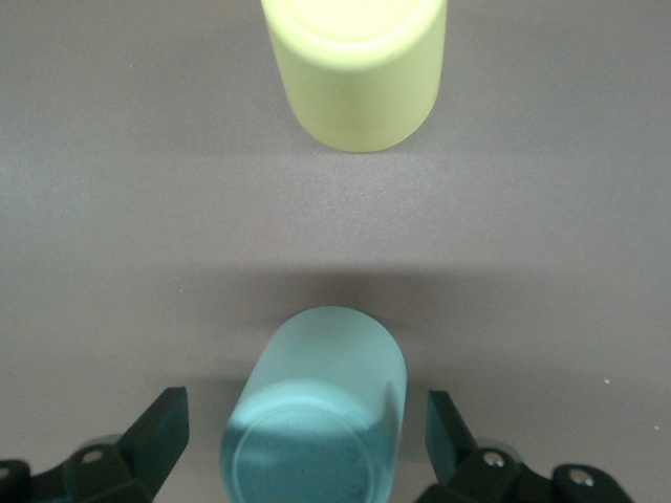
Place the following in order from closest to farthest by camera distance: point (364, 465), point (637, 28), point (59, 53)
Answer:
point (364, 465) < point (637, 28) < point (59, 53)

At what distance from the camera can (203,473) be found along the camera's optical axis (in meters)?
0.215

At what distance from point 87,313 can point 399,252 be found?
0.169 metres

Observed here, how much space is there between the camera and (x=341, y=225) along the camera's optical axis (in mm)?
202

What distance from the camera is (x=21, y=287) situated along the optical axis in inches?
8.63

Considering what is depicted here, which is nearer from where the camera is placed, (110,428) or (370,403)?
(370,403)

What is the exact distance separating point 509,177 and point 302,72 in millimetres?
114

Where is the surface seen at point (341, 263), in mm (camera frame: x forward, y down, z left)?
(203, 5, -2)

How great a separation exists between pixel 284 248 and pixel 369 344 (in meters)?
0.066

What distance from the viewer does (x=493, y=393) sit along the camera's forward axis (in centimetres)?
19.9

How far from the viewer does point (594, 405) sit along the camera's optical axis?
0.640 feet

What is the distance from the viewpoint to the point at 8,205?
0.218 m

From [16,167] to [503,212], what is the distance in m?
0.255

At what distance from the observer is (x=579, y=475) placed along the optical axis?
0.097 meters

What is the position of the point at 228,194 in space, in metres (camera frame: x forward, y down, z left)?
(0.207, -0.030, 0.056)

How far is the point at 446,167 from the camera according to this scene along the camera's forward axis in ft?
0.645

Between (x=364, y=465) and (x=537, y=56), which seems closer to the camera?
(x=364, y=465)

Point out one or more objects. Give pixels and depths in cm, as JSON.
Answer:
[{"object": "pale green plastic cup", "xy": [315, 403], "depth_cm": 12.5}]
